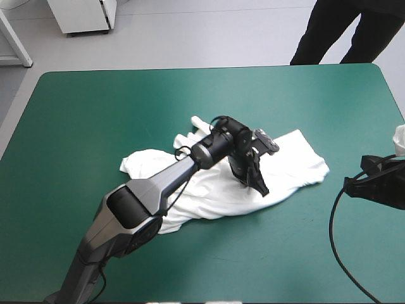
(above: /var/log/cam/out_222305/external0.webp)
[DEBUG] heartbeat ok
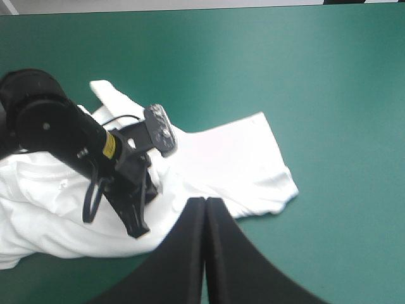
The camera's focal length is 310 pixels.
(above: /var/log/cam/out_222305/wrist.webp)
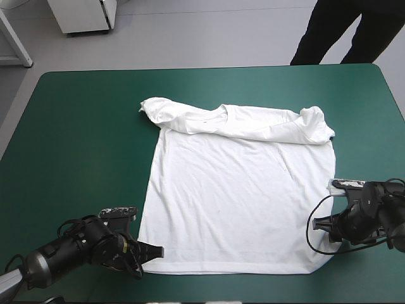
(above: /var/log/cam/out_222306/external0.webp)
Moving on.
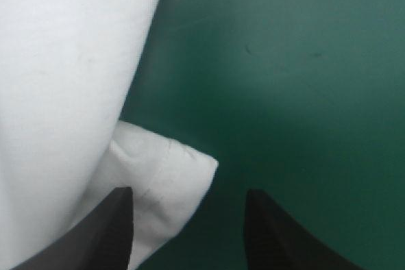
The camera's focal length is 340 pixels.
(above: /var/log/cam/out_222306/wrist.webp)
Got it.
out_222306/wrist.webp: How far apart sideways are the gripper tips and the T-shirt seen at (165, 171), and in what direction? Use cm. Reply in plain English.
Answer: The off-center distance of the T-shirt seen at (165, 171) from the gripper centerline is 0.9 cm left.
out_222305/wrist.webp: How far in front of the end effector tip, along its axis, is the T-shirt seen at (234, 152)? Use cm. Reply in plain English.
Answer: Depth-wise, along the approach, the T-shirt seen at (234, 152) lies in front of the fingers by 36.7 cm.
